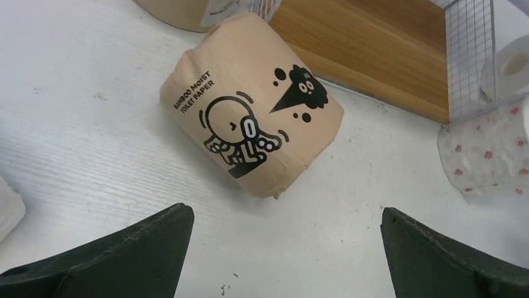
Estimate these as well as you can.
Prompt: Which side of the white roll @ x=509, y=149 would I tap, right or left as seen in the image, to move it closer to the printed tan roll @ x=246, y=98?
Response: right

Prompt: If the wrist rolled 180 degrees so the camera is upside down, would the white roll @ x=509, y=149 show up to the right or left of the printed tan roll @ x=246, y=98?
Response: left

